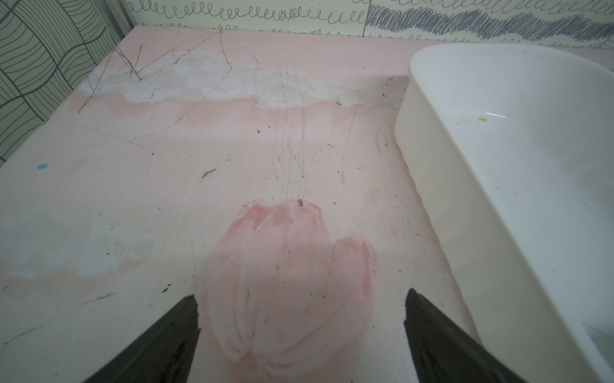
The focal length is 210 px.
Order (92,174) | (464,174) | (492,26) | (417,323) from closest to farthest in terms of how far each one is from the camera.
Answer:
1. (417,323)
2. (464,174)
3. (92,174)
4. (492,26)

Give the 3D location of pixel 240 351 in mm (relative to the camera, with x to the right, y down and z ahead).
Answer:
(-35, 87, 121)

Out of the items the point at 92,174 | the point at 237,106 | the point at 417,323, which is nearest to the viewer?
the point at 417,323

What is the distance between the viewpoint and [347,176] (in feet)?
0.609

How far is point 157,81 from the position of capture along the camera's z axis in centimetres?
25.2

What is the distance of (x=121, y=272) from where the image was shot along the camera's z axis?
0.140 metres

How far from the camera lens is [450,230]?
0.443 ft

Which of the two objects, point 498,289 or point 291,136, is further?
point 291,136

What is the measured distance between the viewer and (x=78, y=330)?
0.404ft

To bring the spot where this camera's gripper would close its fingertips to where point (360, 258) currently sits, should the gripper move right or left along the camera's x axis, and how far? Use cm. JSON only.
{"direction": "right", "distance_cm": 4.0}

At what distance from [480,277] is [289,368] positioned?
11.3 cm

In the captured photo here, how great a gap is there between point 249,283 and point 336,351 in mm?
63

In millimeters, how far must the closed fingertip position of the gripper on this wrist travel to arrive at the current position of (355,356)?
55

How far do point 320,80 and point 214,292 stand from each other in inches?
9.35

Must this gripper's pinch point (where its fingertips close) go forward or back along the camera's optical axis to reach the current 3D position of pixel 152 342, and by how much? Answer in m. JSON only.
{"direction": "back", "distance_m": 0.027}

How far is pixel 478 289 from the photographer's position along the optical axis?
118 mm

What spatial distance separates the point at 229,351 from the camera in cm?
12.0

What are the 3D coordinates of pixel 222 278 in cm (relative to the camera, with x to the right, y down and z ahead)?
(-5.2, 5.6, 14.0)

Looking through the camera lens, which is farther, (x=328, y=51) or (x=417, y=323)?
(x=328, y=51)

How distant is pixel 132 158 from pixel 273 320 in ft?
0.579

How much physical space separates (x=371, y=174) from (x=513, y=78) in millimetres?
167

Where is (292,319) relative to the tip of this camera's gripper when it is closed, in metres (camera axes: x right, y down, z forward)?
(-0.006, 0.024, 0.034)

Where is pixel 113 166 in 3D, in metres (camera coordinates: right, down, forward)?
(-0.163, -0.016, 0.185)

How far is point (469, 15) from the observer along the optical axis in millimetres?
336

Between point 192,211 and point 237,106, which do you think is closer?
point 192,211

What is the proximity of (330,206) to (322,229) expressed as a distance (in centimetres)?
2.0

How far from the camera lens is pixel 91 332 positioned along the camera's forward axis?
123 mm
